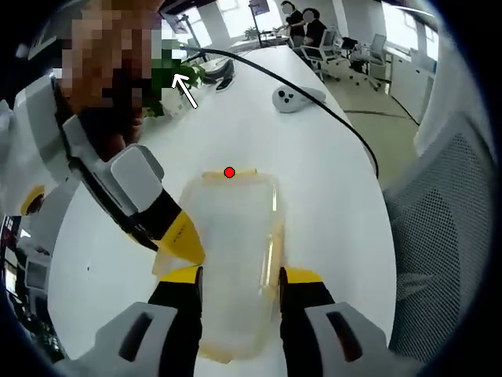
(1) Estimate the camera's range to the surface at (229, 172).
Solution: 28.2 cm
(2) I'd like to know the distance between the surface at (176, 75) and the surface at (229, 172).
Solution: 42.3 cm
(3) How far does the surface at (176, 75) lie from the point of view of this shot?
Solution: 41.3 cm
